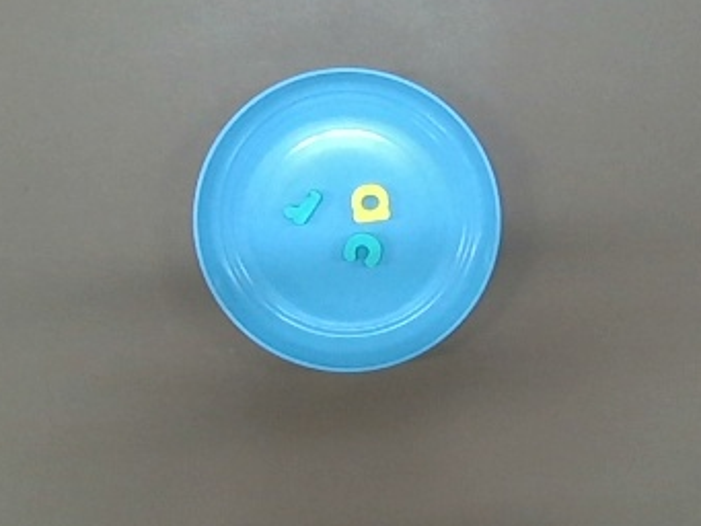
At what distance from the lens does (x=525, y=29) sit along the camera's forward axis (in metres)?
0.513

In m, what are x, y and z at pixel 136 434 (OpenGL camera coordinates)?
(-0.152, -0.122, -0.566)

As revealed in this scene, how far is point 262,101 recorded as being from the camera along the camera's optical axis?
499 mm

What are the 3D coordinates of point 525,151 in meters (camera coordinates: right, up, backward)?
(0.116, 0.075, -0.528)

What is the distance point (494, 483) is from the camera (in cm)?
57.2

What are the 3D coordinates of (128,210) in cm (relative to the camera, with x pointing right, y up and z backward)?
(-15.0, 3.6, -53.7)

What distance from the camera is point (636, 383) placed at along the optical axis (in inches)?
21.93

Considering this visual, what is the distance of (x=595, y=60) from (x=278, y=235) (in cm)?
23.7

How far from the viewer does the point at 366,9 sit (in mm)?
511

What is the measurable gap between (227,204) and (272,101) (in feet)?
0.241

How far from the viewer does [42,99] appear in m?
0.523

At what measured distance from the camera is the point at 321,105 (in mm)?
514

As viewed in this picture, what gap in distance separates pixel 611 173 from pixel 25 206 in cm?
39.4

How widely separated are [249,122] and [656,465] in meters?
0.373

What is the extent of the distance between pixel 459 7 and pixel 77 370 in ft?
1.176

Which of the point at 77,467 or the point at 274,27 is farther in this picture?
the point at 77,467

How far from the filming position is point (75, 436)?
1.860 ft

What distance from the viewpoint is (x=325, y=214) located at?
53.0cm

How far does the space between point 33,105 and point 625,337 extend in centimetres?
43.0

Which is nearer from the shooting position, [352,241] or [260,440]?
[352,241]

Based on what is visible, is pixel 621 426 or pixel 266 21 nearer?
pixel 266 21
